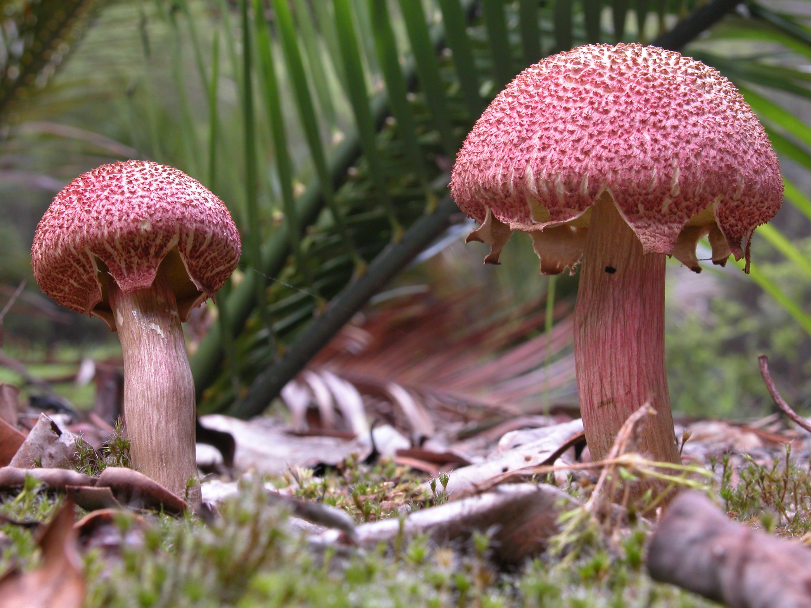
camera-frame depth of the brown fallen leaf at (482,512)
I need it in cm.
Maybe 22.0 centimetres.
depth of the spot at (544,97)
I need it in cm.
Maybe 26.5 centimetres.
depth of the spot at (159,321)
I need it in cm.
Maybe 28.8 centimetres.
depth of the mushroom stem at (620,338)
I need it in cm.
Maybe 28.9 centimetres.
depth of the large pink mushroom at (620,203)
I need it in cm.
Maybe 25.4 centimetres.
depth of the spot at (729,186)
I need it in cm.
Maybe 25.4 centimetres.
